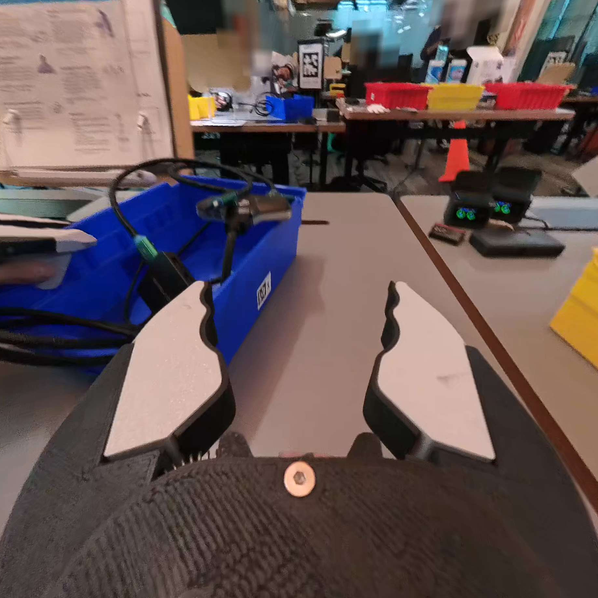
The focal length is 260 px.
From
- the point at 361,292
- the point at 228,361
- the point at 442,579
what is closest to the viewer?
the point at 442,579

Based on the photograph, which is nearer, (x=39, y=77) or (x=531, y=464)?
(x=531, y=464)

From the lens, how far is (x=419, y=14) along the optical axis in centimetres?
451.5

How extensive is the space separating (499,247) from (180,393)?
0.51 metres

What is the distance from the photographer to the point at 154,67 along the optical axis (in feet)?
1.28

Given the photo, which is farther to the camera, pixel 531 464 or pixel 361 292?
pixel 361 292

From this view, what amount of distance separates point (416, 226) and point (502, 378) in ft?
1.13

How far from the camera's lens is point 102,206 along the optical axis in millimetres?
567

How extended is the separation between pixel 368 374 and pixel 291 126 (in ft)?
5.16

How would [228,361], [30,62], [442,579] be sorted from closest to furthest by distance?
[442,579], [228,361], [30,62]

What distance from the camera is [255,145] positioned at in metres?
1.59

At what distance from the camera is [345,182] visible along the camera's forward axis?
1960 mm

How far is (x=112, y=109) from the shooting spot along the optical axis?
400 millimetres

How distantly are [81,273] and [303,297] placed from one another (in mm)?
258

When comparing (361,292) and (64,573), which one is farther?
(361,292)

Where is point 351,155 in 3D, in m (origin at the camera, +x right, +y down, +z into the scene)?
(0.369, -1.024, 1.850)

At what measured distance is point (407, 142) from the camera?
4.08 meters

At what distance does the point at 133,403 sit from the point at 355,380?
0.22m

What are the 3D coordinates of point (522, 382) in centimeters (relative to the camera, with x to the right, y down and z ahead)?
(22.2, 8.3, 26.1)

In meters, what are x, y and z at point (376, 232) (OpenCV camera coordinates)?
(0.144, -0.126, 0.489)

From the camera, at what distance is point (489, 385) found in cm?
7.3

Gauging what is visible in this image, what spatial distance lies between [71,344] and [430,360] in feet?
0.77

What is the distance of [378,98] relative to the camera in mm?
1514
